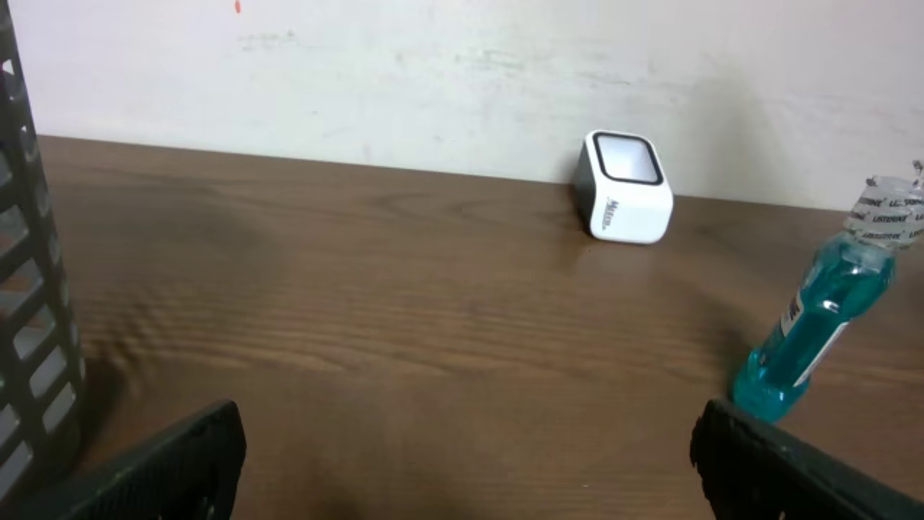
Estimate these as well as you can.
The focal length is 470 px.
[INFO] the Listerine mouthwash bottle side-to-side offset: Right 218 mm
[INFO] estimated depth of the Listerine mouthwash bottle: 264 mm
